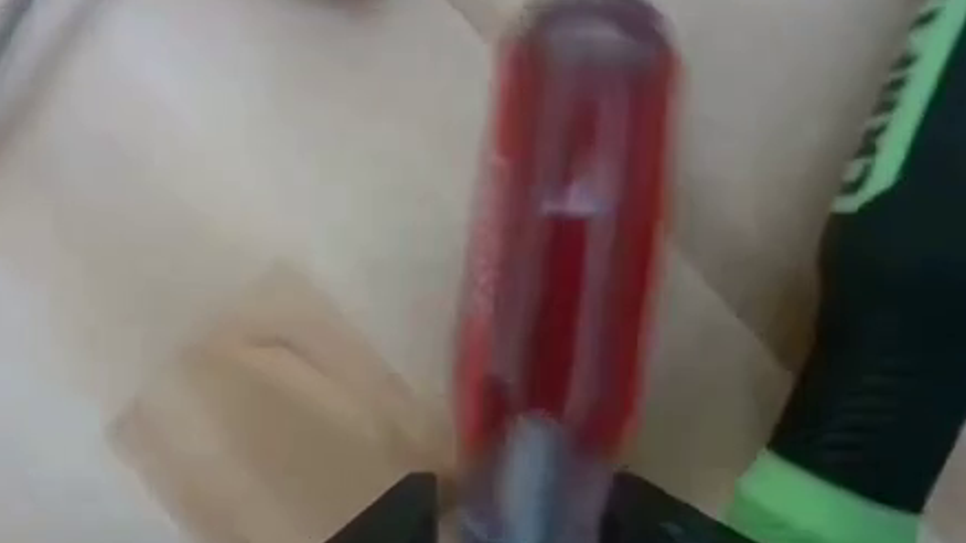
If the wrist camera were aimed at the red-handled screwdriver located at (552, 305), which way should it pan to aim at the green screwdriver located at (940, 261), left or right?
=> right
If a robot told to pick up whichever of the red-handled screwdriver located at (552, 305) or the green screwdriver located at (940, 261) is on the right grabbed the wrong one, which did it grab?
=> the red-handled screwdriver
